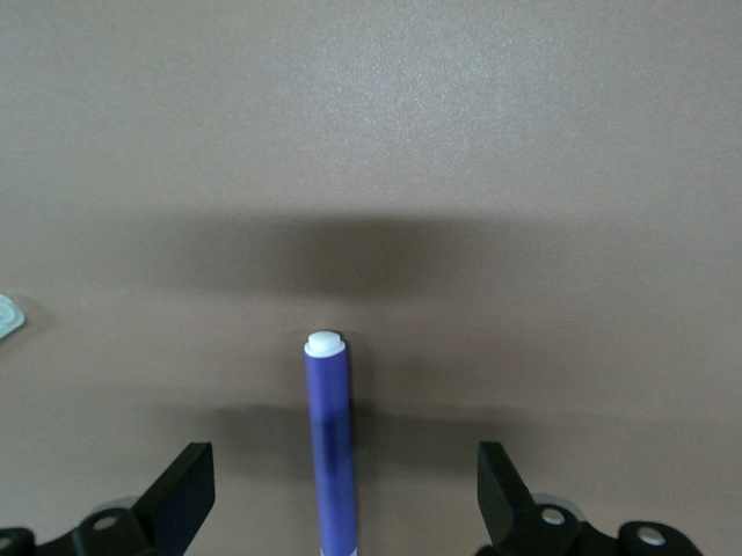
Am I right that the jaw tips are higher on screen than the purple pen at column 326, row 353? No.
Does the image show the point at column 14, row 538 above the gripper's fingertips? No.
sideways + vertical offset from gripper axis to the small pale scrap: Left: 13.2 centimeters and up: 4.8 centimeters.
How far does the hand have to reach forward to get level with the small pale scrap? 1.5 centimeters.
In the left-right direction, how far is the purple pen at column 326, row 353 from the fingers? Left: 0.7 centimeters.
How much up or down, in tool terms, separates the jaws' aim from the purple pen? Up: 3.6 centimeters.
